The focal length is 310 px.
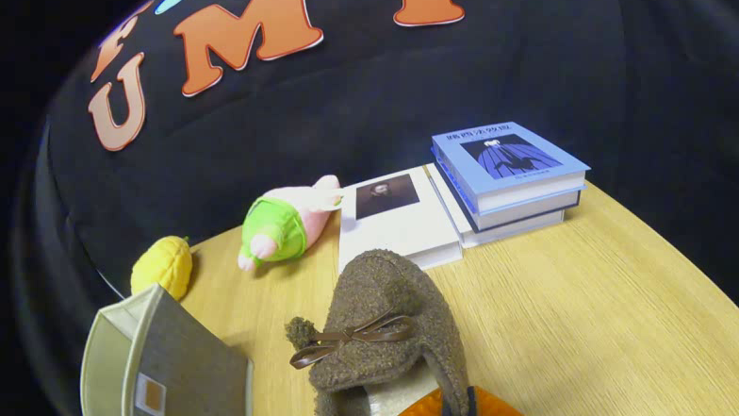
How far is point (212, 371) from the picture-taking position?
257 mm

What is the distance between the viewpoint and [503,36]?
0.586 metres

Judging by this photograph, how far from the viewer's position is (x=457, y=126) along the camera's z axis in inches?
28.31

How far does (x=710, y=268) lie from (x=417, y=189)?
877mm

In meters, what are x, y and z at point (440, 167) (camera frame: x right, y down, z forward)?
(0.125, -0.086, 0.549)

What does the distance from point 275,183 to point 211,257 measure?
263 mm

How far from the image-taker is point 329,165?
2.485 ft

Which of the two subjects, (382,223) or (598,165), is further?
(598,165)

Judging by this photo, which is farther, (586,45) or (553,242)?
(586,45)

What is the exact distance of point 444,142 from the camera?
503mm

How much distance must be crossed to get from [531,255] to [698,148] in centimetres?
63.3

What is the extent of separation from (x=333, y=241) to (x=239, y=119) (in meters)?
0.439

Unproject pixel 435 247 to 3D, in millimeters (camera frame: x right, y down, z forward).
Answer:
(81, 55, 370)

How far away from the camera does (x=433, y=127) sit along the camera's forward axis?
2.366ft

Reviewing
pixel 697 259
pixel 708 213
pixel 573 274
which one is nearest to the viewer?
pixel 573 274

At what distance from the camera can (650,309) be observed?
20.4 cm

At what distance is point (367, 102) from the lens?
2.241ft

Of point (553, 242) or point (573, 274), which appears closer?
point (573, 274)

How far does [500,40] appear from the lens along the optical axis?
1.947 feet

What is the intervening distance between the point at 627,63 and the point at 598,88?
5.13 inches

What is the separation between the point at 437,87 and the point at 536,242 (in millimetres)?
495

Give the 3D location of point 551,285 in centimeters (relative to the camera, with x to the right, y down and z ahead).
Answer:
(20.1, 9.5, 28.9)

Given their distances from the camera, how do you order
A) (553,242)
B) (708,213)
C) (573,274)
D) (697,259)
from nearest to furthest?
(573,274) < (553,242) < (708,213) < (697,259)
